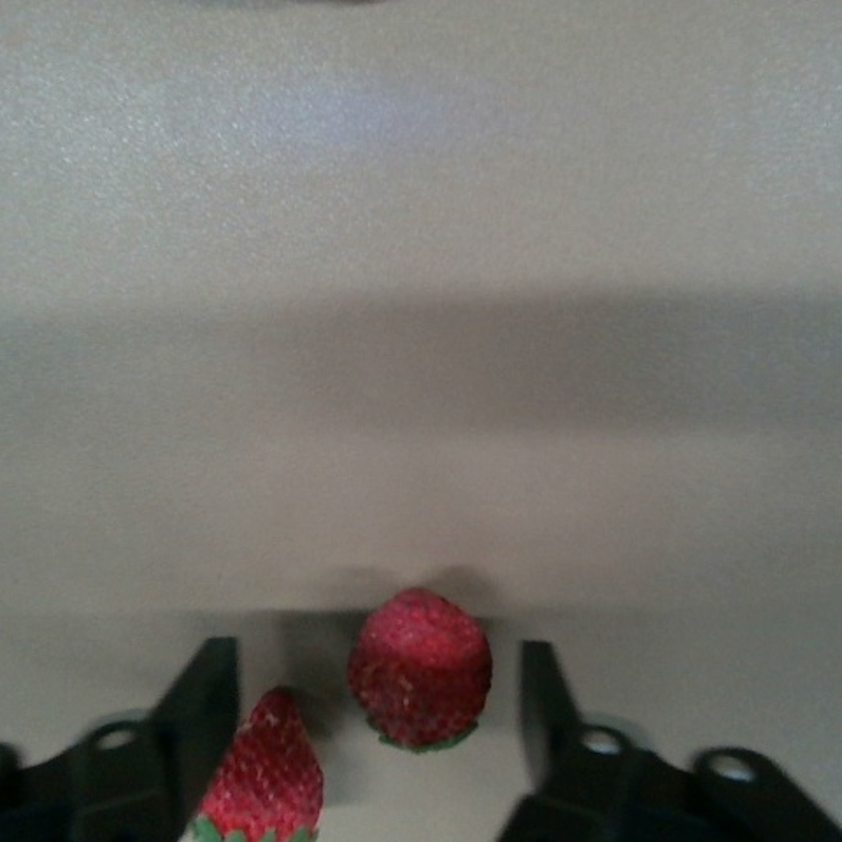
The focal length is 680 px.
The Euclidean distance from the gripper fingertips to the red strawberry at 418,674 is 2.7 centimetres.
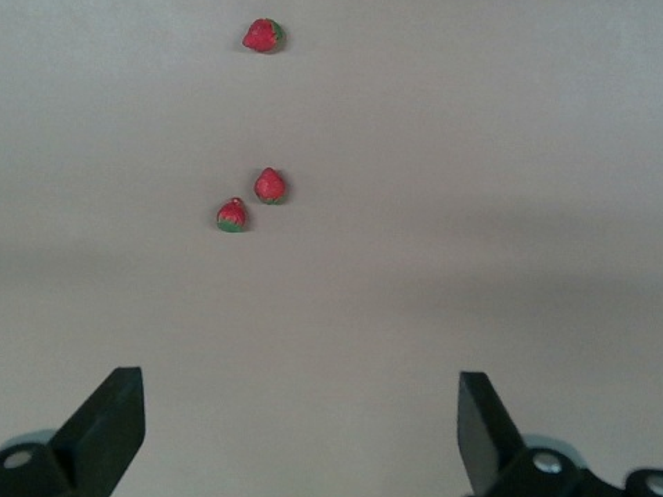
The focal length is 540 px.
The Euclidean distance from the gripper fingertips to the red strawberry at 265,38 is 42.4 centimetres.
